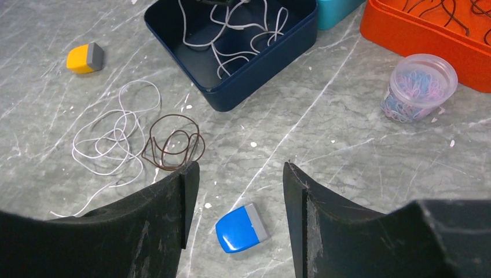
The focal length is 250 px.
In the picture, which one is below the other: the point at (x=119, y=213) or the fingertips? the point at (x=119, y=213)
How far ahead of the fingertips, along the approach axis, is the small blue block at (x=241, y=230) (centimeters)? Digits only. 1.6
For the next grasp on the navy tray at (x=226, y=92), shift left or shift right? left
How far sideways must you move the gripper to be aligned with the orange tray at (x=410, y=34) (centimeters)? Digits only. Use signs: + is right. +19.3
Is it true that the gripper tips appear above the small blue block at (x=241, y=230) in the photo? yes
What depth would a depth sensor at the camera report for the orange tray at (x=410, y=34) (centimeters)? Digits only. 29.3
